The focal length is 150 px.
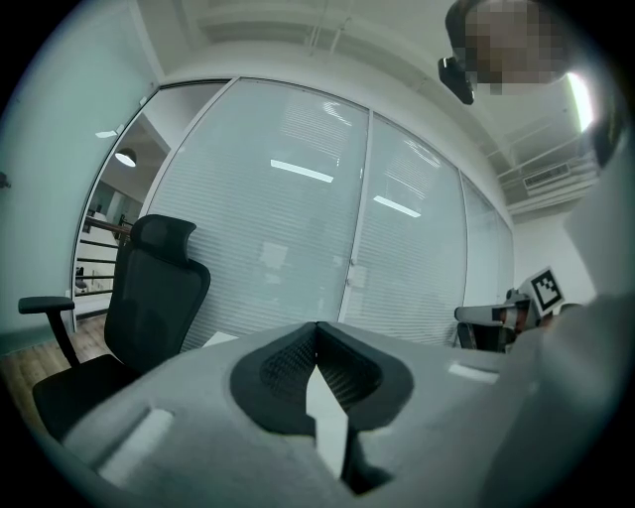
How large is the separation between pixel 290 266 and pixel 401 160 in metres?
1.026

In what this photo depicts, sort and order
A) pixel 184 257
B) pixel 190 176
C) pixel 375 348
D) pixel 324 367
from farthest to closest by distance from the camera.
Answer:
pixel 190 176 → pixel 184 257 → pixel 324 367 → pixel 375 348

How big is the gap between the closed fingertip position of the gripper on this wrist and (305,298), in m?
0.563

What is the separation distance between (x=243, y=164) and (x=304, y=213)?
0.405 m

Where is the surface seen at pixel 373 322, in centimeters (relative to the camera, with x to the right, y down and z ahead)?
(28.8, 37.5, 70.2)

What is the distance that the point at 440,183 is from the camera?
37.92 inches

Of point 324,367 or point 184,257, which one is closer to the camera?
point 324,367

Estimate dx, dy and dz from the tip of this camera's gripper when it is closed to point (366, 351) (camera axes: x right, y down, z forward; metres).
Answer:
(0.017, -0.001, -0.043)

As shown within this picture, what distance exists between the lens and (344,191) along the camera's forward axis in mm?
744

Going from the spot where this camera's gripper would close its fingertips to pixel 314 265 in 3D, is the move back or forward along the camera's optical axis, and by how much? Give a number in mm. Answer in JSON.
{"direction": "forward", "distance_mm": 560}

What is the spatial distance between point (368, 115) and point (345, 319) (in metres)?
1.402

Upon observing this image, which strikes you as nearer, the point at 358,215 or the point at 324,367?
the point at 324,367

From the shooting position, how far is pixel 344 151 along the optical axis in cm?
77.7

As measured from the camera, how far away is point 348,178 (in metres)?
0.760

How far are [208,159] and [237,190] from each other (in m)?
0.268

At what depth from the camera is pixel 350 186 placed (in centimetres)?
75.6

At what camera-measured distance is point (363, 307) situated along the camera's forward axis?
27.48 inches

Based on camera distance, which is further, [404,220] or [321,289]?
[404,220]

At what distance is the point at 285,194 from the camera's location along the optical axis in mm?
674

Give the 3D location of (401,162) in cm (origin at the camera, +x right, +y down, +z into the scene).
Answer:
(58.3, -61.7, 87.7)

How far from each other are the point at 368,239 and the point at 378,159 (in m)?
0.547

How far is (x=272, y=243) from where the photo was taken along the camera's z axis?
0.641m

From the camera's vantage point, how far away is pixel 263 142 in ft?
2.218

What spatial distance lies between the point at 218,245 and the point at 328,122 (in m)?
0.964

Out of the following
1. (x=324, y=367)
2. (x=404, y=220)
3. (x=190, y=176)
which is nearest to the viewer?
(x=324, y=367)

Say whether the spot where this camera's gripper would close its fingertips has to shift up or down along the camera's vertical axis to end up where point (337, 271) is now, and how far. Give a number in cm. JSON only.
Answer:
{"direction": "down", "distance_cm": 4.5}

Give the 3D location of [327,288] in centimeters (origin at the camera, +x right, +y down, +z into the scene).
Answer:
(4.6, 17.4, 67.2)
